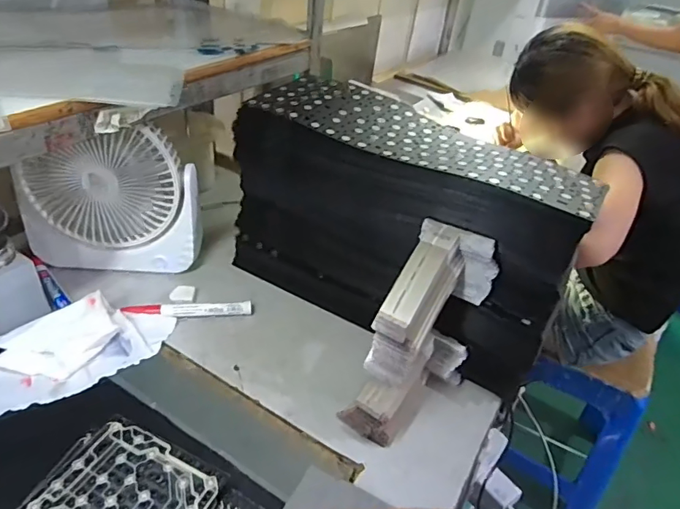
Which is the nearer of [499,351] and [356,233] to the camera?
[499,351]

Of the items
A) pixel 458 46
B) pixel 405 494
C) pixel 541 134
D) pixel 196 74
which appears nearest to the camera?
pixel 405 494

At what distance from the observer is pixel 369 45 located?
4.467 feet

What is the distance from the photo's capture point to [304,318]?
56.2 centimetres

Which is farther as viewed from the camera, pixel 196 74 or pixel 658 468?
pixel 658 468

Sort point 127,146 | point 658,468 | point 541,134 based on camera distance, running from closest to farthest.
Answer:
point 127,146, point 541,134, point 658,468

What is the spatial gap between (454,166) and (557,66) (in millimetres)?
596

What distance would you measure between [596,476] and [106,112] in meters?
1.35

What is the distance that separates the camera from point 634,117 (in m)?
0.87

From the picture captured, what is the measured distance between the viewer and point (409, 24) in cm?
154.2

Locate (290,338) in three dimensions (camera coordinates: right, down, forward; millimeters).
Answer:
(-55, 94, 535)

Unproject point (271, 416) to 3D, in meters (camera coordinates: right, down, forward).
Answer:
(-0.066, 0.154, 0.456)

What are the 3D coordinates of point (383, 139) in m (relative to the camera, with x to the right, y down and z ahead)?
(0.045, -0.119, 0.494)

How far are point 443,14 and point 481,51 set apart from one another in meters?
0.25

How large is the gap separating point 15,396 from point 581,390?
116.3cm

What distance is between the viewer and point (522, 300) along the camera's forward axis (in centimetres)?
44.5

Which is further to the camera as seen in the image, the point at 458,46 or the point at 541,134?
the point at 458,46

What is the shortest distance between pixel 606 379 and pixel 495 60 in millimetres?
1288

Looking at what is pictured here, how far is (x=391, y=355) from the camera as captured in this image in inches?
16.35

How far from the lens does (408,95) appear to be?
1437mm

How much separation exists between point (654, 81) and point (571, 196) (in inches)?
25.96

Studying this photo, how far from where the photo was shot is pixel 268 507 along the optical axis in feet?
1.23

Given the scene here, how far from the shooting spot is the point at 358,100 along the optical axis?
0.56 metres
